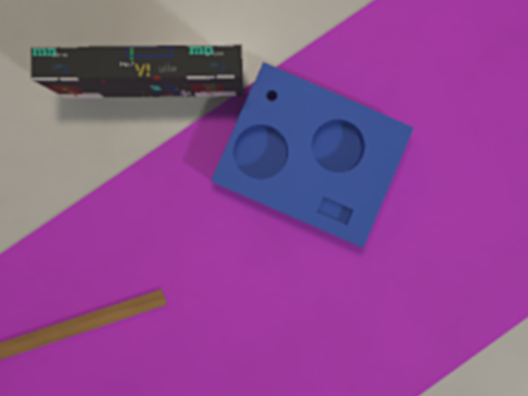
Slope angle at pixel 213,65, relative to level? 0 deg
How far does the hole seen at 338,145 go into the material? 19 mm
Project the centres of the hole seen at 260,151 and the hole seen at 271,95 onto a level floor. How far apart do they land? 45 mm
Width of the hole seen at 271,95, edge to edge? 9 mm
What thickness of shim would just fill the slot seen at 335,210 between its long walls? 13 mm
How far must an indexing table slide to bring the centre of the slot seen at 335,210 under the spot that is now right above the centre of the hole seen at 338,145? 51 mm
